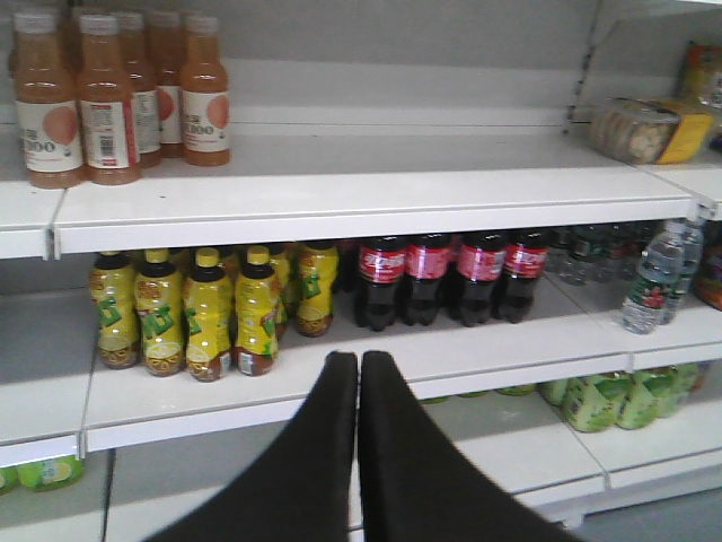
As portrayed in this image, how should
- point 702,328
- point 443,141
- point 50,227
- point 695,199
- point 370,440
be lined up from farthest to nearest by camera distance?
point 702,328 → point 443,141 → point 695,199 → point 50,227 → point 370,440

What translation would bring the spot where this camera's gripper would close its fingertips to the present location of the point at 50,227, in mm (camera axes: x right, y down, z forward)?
(-331, -56, 483)

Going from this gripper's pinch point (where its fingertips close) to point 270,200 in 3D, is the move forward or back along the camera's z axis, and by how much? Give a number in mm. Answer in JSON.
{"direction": "forward", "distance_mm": 595}

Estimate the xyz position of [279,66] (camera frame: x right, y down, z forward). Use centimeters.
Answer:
(-13.2, -30.5, 92.2)

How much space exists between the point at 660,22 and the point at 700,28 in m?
0.11

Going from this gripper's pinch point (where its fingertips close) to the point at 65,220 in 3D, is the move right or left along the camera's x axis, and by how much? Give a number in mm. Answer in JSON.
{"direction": "left", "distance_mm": 321}

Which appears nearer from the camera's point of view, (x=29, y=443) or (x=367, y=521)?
(x=367, y=521)

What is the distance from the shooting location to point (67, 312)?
95.4cm

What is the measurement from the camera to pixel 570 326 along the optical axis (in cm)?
105.4

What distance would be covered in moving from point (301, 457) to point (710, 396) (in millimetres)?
1504

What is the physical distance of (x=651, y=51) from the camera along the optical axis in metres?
1.10

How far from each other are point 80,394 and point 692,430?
3.888 ft

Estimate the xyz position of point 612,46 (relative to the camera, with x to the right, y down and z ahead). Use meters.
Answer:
(0.480, -0.390, 1.073)

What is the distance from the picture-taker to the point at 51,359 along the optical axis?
0.85 meters

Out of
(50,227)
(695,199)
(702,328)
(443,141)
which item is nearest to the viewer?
(50,227)

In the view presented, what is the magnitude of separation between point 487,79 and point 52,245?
780 mm

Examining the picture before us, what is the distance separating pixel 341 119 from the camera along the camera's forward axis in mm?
995

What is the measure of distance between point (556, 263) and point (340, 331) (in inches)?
20.76

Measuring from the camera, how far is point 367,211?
711 millimetres

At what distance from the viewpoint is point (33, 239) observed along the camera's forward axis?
23.51 inches

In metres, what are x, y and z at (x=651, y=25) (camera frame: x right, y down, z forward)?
(0.557, -0.432, 1.075)

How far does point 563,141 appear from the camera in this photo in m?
1.09

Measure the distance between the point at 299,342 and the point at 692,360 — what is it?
2.384ft

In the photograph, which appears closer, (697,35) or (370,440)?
(370,440)

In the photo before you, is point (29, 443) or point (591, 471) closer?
point (29, 443)

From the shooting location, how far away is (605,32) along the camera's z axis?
41.23 inches

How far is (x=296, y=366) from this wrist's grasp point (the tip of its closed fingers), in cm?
78.3
